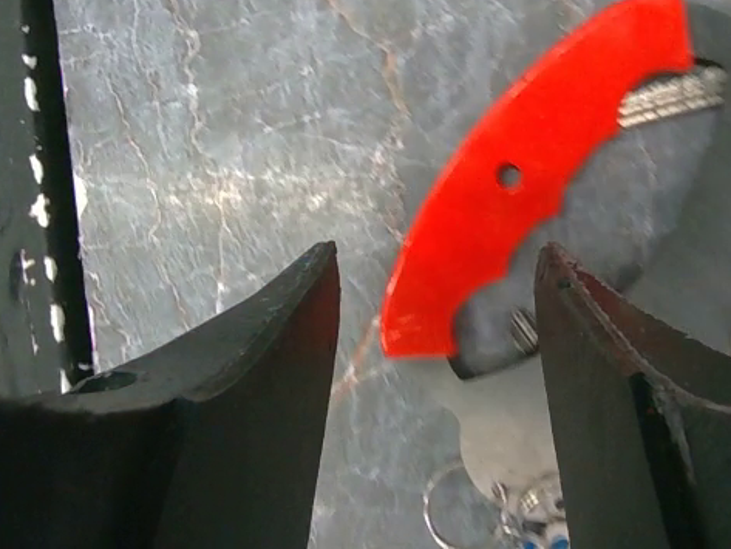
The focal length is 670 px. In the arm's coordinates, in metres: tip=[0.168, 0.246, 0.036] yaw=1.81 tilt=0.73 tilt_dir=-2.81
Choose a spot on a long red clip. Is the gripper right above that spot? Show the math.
Long red clip: pixel (533, 163)
Spot straight below the gripper: (444, 231)
Gap right in the picture: about 0.023 m
Gap up in the picture: about 0.018 m
Picture right, in the arm's axes = (cos(yaw), sin(yaw)) = (cos(1.81), sin(1.81)) = (-0.237, 0.972)
Picture up, in the arm's axes = (-sin(yaw), cos(yaw)) = (-0.972, -0.237)
Move = gap right * picture right + gap up * picture up = 0.023 * (-0.237, 0.972) + 0.018 * (-0.972, -0.237) = (-0.023, 0.018) m
New position = tip + move = (0.168, 0.246) + (-0.023, 0.018) = (0.145, 0.264) m
Distance to move = sqrt((-0.023)^2 + 0.018^2) = 0.029 m
Lined up (within 0.02 m)? 0.029 >= 0.02, so no
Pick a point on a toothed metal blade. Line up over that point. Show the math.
Toothed metal blade: pixel (673, 96)
Spot straight below the gripper: (444, 231)
Gap right in the picture: about 0.057 m
Gap up in the picture: about 0.035 m
Picture right, in the arm's axes = (cos(yaw), sin(yaw)) = (cos(1.81), sin(1.81)) = (-0.237, 0.972)
Picture up, in the arm's axes = (-sin(yaw), cos(yaw)) = (-0.972, -0.237)
Move = gap right * picture right + gap up * picture up = 0.057 * (-0.237, 0.972) + 0.035 * (-0.972, -0.237) = (-0.048, 0.047) m
New position = tip + move = (0.168, 0.246) + (-0.048, 0.047) = (0.120, 0.293) m
Distance to move = sqrt((-0.048)^2 + 0.047^2) = 0.067 m
Lined up before the move (within 0.02 m)? 0.067 >= 0.02, so no
